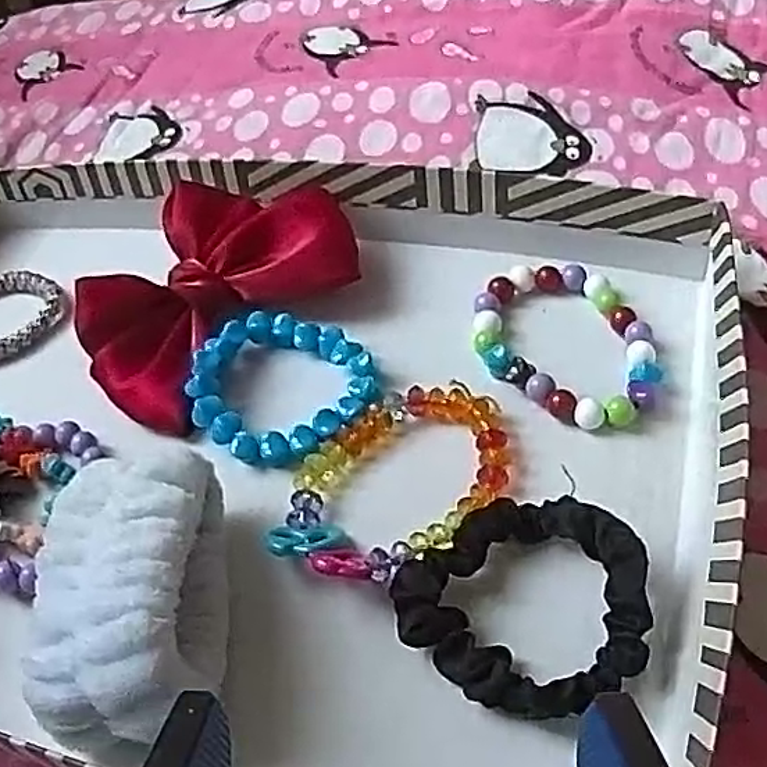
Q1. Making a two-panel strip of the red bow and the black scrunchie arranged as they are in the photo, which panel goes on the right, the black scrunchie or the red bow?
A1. the black scrunchie

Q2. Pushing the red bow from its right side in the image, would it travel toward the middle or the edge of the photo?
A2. the edge

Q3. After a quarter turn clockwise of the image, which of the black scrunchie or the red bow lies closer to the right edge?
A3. the red bow

